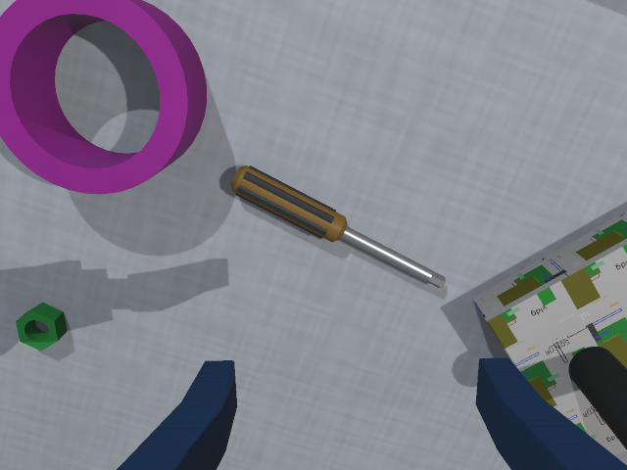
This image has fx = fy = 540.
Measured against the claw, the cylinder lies right.
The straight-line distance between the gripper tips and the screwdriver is 16.0 centimetres.
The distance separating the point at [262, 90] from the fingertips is 20.1 centimetres.
